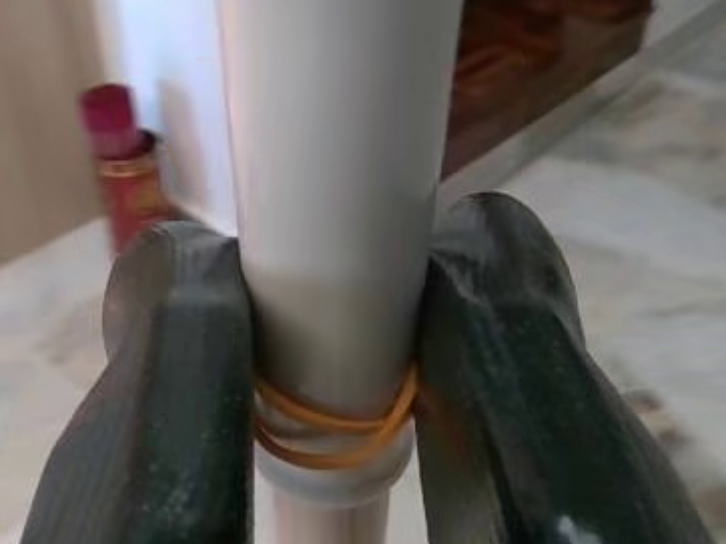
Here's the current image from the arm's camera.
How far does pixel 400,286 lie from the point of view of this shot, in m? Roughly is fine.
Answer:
Roughly 0.08 m
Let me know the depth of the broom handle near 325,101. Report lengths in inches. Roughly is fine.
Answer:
Roughly 3 in
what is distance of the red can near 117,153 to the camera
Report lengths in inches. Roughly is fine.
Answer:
Roughly 43 in
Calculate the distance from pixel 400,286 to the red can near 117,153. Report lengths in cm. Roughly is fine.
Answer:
Roughly 108 cm
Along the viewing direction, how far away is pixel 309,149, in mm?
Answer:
Roughly 71 mm
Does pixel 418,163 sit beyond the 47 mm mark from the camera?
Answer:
Yes
